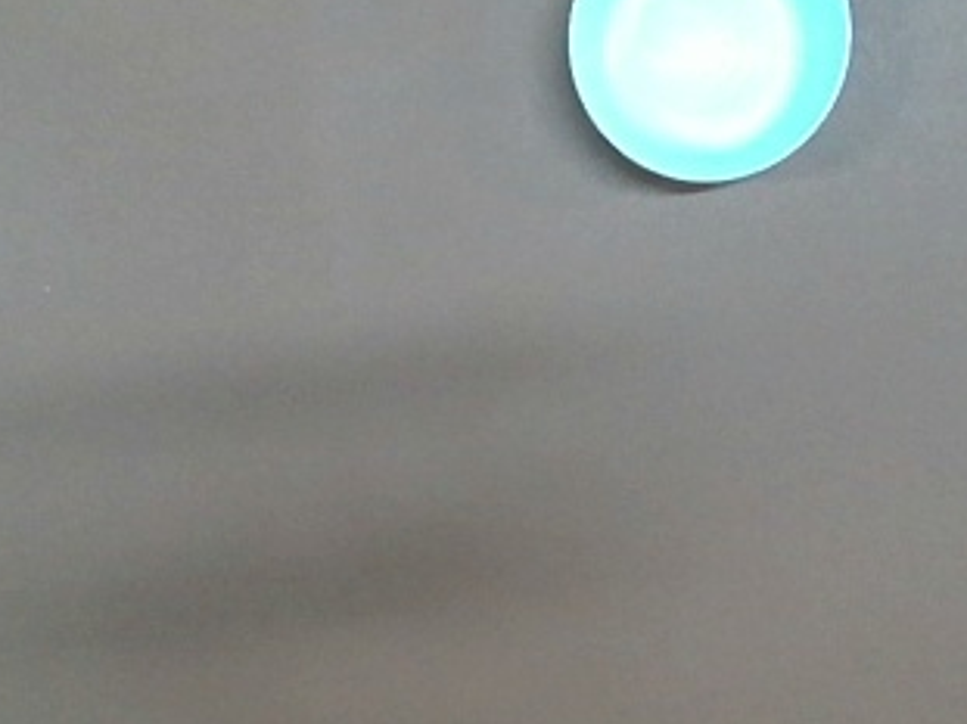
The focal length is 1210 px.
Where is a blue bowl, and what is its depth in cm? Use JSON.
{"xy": [710, 20], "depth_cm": 54.9}
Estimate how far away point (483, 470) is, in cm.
58.8
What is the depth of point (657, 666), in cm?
60.1
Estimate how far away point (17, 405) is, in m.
0.59
